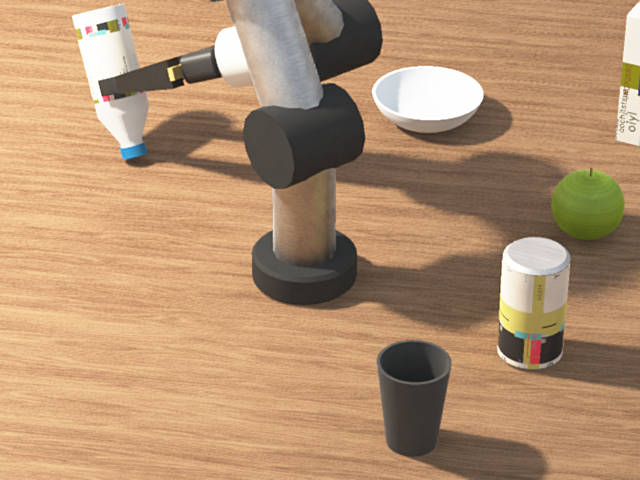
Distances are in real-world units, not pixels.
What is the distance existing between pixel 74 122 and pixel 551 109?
583 millimetres

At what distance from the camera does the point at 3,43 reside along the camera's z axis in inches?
103.29

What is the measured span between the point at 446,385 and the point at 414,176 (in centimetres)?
50.8

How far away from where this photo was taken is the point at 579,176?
7.238ft

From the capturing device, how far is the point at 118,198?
2303mm

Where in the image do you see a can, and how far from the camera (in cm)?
[533,303], 198.0 cm

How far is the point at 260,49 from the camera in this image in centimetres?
203.2

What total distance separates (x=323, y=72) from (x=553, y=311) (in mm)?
392

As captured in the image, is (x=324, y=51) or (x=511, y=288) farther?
(x=324, y=51)

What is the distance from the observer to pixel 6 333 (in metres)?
2.08

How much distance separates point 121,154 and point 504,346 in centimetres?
57.4

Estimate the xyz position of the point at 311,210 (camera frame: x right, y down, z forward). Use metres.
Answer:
(-0.009, -0.030, 2.086)

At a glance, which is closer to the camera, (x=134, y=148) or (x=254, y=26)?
(x=254, y=26)

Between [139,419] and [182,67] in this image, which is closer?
[139,419]

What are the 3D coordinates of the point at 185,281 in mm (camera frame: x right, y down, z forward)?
(-144, 44, 2162)

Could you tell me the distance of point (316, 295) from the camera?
2.12 metres

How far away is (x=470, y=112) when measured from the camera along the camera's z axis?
2401 mm

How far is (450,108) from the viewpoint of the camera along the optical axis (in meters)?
2.47

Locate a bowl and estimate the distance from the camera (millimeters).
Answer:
[427, 98], 2487 millimeters
